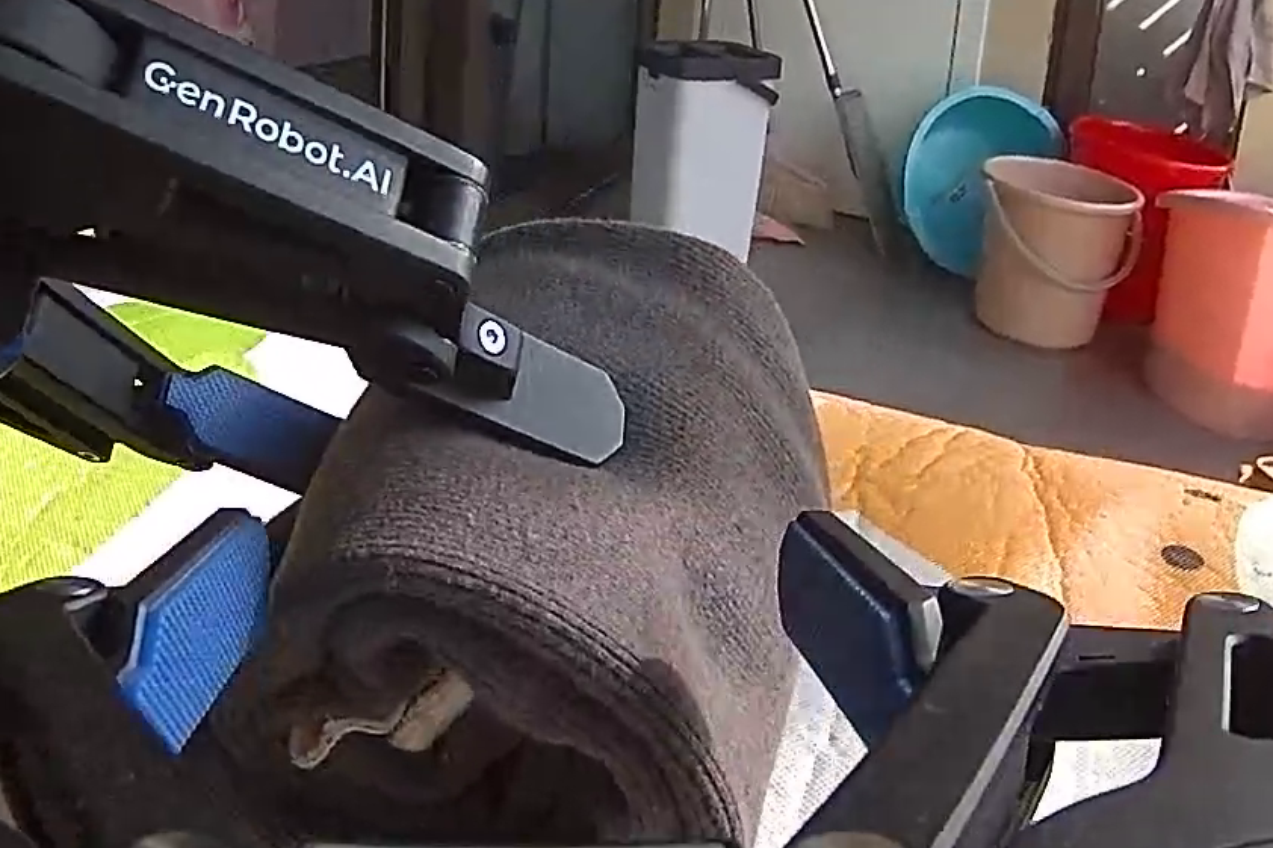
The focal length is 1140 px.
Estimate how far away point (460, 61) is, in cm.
159.2
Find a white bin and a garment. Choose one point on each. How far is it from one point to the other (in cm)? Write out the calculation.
White bin: pixel (705, 99), depth ≈ 181.6 cm
Garment: pixel (1226, 64), depth ≈ 182.4 cm
Difference in the image plane ≈ 104.5 cm
Depth difference = 182.4 - 181.6 = 0.8 cm
Straight-line distance = √(difference in the image plane² + depth difference²) = √(104.5² + 0.8²) = 104.5 cm
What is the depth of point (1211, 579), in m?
0.32
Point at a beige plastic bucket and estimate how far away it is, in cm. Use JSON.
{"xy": [1066, 227], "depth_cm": 162.8}
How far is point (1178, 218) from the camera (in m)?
1.52
